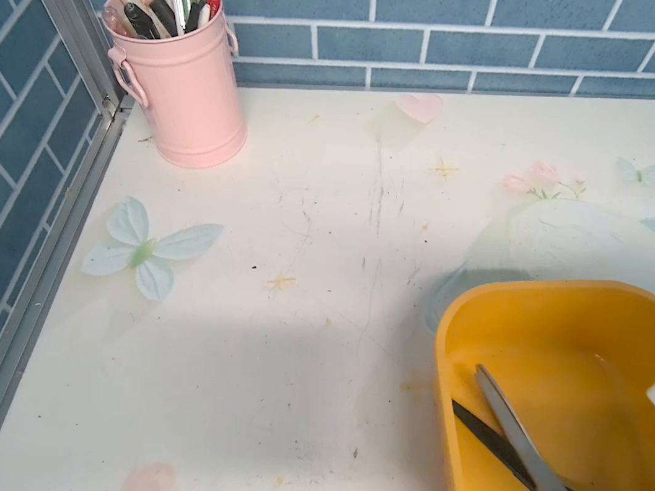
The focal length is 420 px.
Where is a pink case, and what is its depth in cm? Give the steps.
Position in the image: (176, 75)
Opposite edges: (170, 38), (193, 167)
Size in the image = sqrt((193 - 170)**2 + (167 - 38)**2) = 131 px
Real size ~ 11.1 cm
Depth = focal length * real size / size in the image = 420 * 11.1 / 131 = 35.6 cm
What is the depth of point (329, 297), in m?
0.343
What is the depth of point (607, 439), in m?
0.283
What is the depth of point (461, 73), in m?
0.490
